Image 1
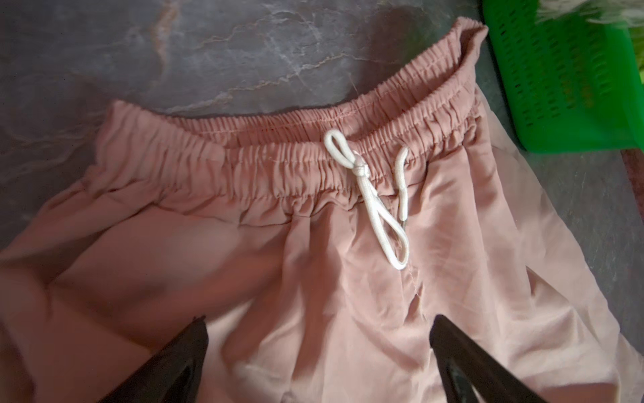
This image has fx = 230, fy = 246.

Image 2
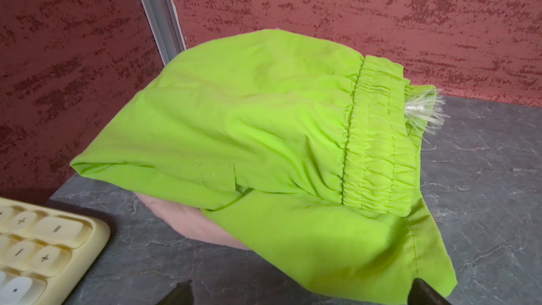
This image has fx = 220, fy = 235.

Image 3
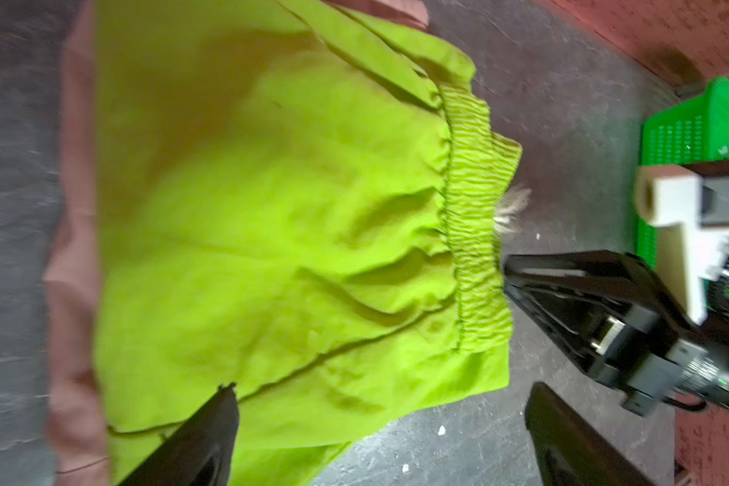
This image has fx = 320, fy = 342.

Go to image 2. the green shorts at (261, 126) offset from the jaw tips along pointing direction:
0.09 m
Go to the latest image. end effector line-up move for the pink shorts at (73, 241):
0.16 m to the left, then 0.00 m up
